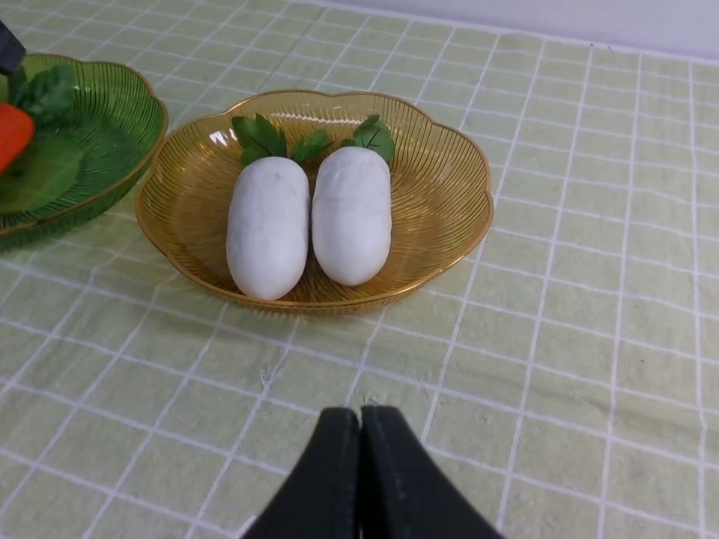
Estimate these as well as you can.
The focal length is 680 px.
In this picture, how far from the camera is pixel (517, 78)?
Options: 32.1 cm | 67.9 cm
67.9 cm
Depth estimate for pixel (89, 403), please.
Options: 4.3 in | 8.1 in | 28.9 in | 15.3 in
15.3 in
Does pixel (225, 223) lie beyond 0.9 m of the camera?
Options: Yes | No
No
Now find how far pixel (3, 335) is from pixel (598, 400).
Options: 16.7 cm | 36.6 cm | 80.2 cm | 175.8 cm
36.6 cm
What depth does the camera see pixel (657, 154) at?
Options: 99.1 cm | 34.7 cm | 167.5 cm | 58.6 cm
58.6 cm
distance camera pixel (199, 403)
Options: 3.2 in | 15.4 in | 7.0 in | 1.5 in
15.4 in
